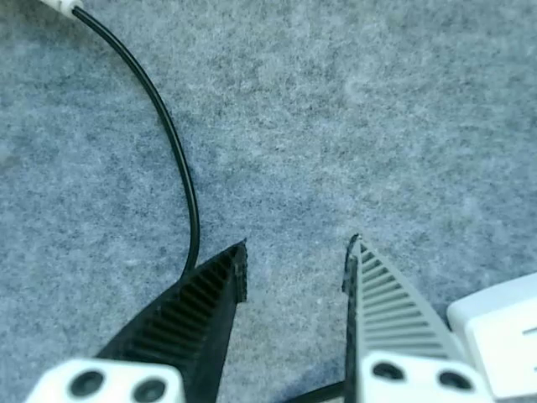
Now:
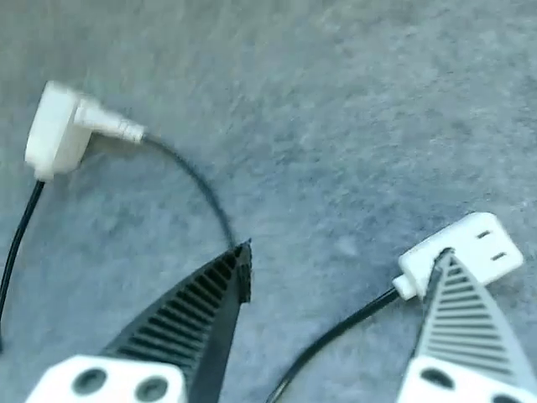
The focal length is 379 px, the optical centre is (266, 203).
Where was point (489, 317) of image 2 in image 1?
on the gripper
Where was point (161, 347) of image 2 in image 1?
on the gripper
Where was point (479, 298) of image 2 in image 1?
on the gripper
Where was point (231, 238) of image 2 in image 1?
[197, 219]
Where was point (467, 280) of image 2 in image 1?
on the gripper
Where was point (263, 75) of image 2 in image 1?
out of view
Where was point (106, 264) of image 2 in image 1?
out of view
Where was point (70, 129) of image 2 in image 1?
out of view
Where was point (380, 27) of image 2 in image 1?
out of view
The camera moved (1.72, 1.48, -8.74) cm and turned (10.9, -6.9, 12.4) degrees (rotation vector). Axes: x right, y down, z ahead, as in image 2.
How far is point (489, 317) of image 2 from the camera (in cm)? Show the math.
In image 1: it moves with the camera, so can't triangulate
Depth by eye ≈ 9.1 cm
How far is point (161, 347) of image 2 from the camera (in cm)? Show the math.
In image 1: it moves with the camera, so can't triangulate
Depth by eye ≈ 8.5 cm
